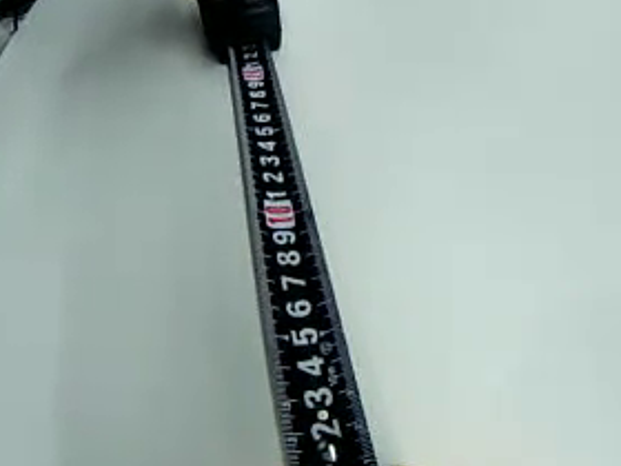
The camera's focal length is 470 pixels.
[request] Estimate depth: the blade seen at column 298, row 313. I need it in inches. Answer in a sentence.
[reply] In this image, the depth of the blade seen at column 298, row 313 is roughly 5.6 inches.
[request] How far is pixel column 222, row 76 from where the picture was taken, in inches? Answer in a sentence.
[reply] From where the picture was taken, pixel column 222, row 76 is about 10.0 inches away.
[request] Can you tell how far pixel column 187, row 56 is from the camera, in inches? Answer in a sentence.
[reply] The range from the camera to pixel column 187, row 56 is 10.9 inches.
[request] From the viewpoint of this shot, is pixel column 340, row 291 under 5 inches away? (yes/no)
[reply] No.
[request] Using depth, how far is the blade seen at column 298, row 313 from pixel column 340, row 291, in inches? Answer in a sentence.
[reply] Pixel column 340, row 291 lies at a distance from the blade seen at column 298, row 313 of about 1.0 inches.
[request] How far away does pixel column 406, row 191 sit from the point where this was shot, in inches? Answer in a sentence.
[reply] Pixel column 406, row 191 has a depth from the camera of 7.2 inches.
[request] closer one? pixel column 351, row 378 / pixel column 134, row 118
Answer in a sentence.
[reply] Between pixel column 351, row 378 and pixel column 134, row 118, the lens is nearest to pixel column 351, row 378.
